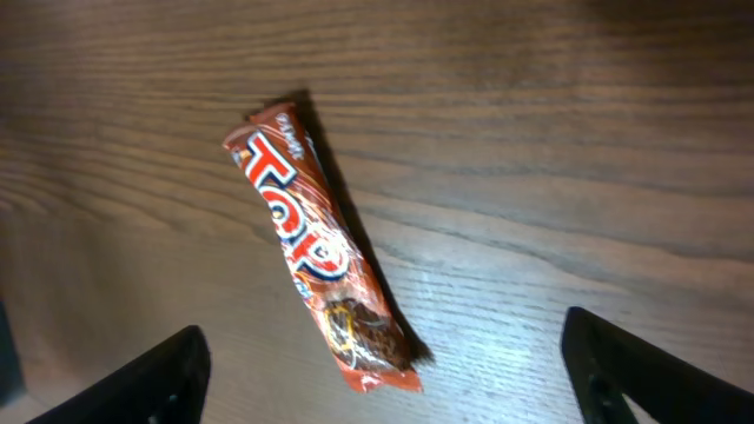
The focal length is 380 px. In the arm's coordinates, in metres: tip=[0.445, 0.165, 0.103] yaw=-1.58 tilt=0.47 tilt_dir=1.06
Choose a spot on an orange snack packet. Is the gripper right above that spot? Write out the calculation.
Orange snack packet: at (268, 143)
Spot straight below the gripper: (463, 238)
Offset right in the picture: about -0.098 m
Offset up in the picture: about 0.046 m
Picture right, in the arm's axes = (cos(yaw), sin(yaw)) = (cos(-1.58), sin(-1.58)) = (-0.009, -1.000)
Picture up, in the arm's axes = (-sin(yaw), cos(yaw)) = (1.000, -0.009)
Move = offset right * picture right + offset up * picture up = -0.098 * (-0.009, -1.000) + 0.046 * (1.000, -0.009) = (0.047, 0.098) m
Target = tip + move = (0.445, 0.165) + (0.047, 0.098) = (0.492, 0.263) m
Length of the move = sqrt(0.047^2 + 0.098^2) = 0.109 m
Lined up (within 0.02 m)? 0.109 >= 0.02, so no
